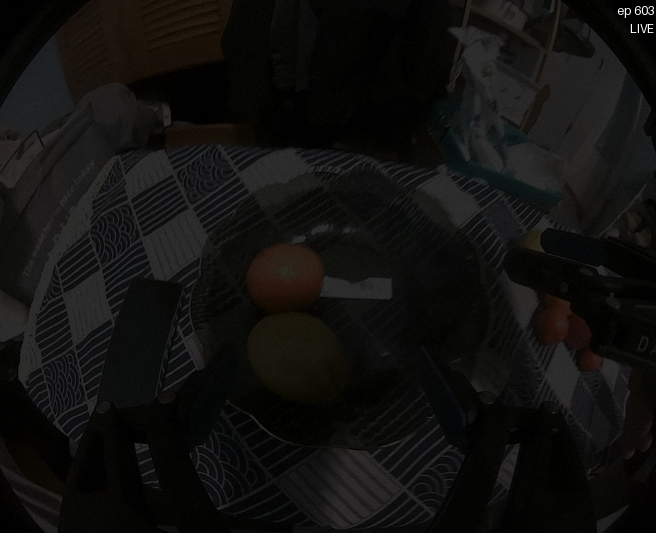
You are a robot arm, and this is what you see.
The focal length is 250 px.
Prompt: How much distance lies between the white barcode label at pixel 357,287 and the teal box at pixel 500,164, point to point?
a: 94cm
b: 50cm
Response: b: 50cm

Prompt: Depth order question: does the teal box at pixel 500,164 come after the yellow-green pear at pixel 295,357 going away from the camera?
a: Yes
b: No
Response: a: Yes

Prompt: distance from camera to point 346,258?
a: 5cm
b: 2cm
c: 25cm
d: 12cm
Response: c: 25cm

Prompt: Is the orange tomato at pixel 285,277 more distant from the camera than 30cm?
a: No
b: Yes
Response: a: No

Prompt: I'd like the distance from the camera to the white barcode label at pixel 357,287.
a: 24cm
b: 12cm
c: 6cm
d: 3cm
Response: a: 24cm

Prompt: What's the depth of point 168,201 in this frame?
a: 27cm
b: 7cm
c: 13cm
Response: a: 27cm

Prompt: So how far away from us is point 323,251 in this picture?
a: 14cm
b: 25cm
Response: b: 25cm

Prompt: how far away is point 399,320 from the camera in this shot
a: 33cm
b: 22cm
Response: b: 22cm

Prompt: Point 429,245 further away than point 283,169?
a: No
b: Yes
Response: a: No

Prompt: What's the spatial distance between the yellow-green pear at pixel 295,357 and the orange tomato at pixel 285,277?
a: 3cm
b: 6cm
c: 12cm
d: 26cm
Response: b: 6cm

